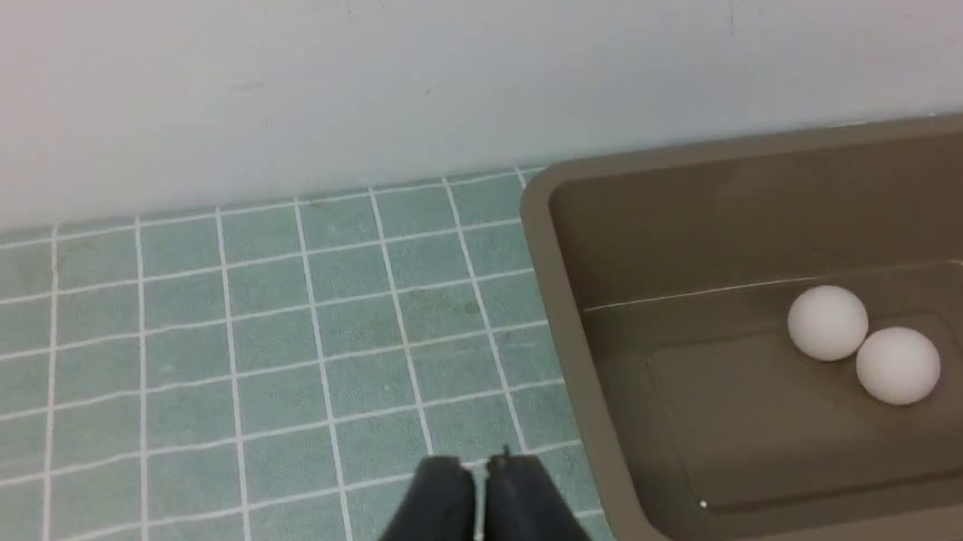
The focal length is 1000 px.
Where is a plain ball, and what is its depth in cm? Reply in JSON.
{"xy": [828, 324], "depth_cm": 53.6}
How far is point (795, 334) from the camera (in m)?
0.550
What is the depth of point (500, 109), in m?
0.619
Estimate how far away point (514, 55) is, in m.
0.588
